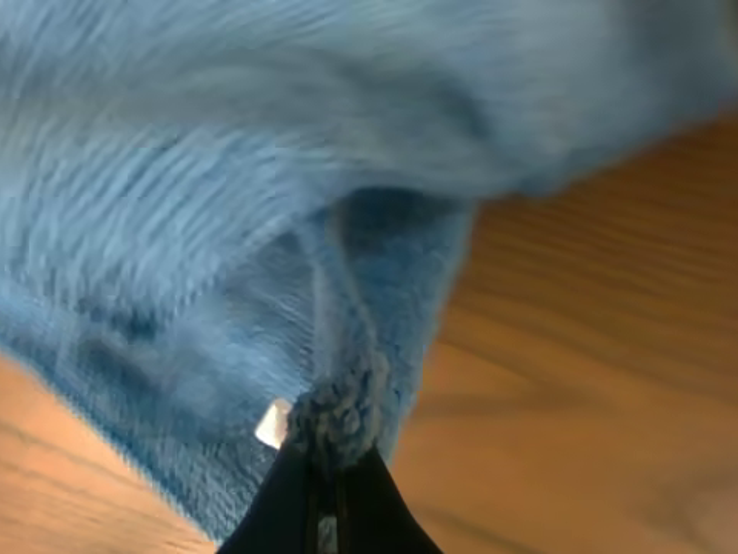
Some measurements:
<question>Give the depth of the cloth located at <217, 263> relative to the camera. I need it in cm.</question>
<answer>17.3</answer>
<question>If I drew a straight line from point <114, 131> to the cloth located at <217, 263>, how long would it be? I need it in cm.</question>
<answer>5.8</answer>
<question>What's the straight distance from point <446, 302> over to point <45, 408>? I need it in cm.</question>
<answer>16.0</answer>
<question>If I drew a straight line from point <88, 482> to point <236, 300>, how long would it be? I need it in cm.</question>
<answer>9.9</answer>
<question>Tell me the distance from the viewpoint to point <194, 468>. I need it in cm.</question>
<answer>18.5</answer>
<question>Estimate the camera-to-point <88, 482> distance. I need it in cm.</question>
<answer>18.9</answer>
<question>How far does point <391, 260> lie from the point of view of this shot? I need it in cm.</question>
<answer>17.6</answer>
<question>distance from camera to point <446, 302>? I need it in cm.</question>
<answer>18.1</answer>
